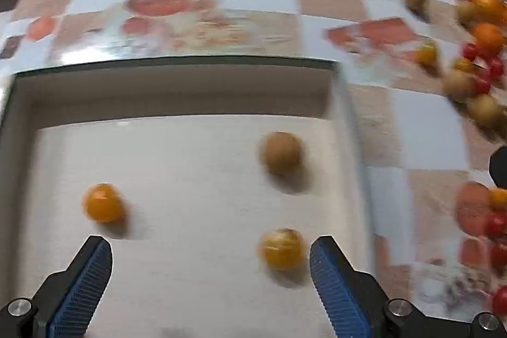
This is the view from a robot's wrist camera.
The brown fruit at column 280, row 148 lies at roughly 178 millimetres from the camera.
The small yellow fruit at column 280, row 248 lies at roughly 156 millimetres from the camera.
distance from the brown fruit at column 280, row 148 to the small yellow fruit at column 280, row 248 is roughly 54 millimetres
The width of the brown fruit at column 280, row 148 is 23 millimetres.
